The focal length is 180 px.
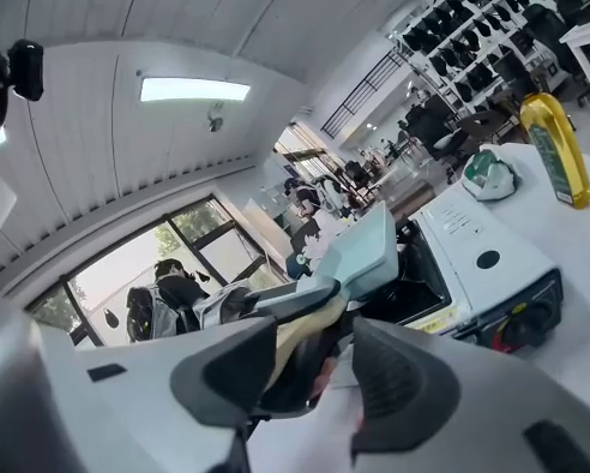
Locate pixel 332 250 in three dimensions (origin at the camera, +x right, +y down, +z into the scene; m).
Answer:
(0.080, 0.030, 0.381)

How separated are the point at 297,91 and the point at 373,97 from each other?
2335mm

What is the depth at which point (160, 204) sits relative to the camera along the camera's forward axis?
7.606 ft

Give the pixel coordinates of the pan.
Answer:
(365,253)

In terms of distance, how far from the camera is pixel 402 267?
22.5 cm

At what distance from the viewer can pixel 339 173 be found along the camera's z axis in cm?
401.7

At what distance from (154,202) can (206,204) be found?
0.967 metres

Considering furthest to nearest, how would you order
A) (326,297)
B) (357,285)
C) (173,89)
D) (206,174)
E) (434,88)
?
(206,174) > (434,88) > (173,89) > (357,285) > (326,297)

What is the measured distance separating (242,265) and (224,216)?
37.71 inches

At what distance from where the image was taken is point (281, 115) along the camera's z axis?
3022 millimetres

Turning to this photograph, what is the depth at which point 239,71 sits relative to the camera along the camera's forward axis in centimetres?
162.8

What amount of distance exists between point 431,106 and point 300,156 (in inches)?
119.18

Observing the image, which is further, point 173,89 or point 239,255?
point 239,255

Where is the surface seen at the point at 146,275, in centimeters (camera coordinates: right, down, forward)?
(-202.4, 53.3, 212.5)

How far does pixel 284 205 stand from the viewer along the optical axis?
118.37 inches

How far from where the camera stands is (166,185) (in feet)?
7.811

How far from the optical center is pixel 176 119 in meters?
1.726

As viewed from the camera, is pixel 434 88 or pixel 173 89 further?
pixel 434 88
